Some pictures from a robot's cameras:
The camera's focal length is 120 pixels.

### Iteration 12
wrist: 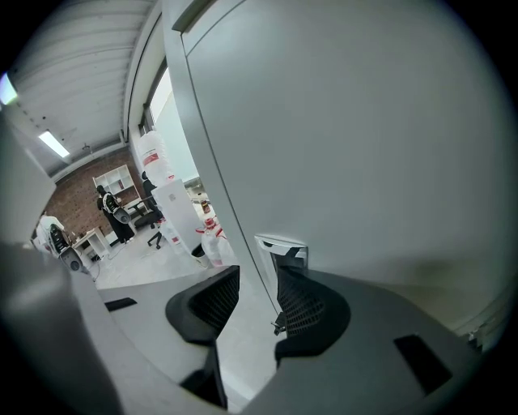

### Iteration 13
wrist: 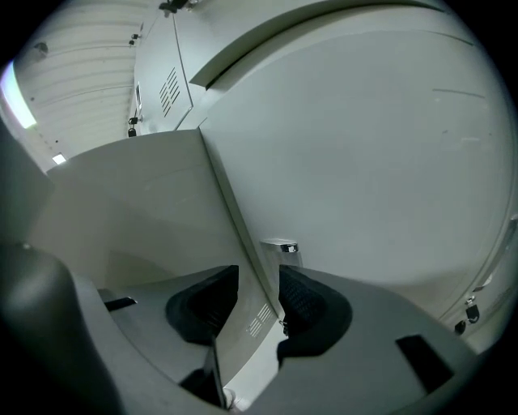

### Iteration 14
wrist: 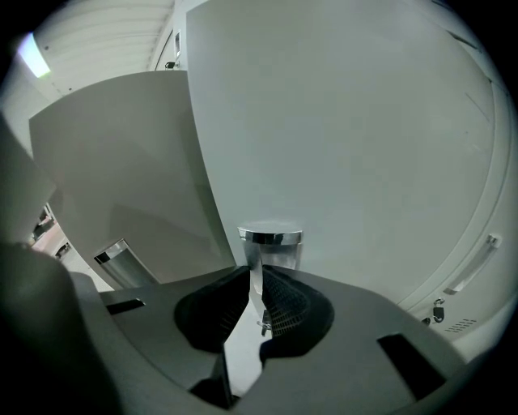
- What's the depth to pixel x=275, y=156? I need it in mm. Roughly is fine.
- 70 mm
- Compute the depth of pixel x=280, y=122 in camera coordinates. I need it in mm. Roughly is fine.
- 61 mm
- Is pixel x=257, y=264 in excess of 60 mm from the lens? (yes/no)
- Yes
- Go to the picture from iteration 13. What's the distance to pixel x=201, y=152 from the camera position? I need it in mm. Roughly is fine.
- 132 mm
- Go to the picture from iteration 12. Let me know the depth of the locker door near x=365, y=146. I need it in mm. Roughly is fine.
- 32 mm
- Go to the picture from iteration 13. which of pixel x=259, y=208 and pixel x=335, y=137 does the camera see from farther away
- Pixel x=259, y=208
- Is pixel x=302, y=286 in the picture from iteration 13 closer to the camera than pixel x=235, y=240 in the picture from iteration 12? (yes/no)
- Yes
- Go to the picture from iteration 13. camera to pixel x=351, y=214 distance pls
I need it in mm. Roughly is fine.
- 76 mm
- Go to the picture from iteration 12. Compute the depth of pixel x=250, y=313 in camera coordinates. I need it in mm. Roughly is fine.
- 624 mm
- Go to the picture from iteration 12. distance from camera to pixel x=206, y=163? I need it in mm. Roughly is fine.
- 95 mm
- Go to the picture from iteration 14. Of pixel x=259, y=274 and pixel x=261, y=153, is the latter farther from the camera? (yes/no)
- No
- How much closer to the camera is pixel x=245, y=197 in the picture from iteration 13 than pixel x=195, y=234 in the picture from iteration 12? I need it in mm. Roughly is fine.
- 1003 mm
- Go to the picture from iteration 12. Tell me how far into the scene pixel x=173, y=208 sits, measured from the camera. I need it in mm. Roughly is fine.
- 1005 mm
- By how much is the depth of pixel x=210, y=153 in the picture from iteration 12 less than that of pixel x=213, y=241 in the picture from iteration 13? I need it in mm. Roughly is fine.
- 53 mm
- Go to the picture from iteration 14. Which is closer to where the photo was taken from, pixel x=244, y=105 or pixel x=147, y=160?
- Pixel x=244, y=105
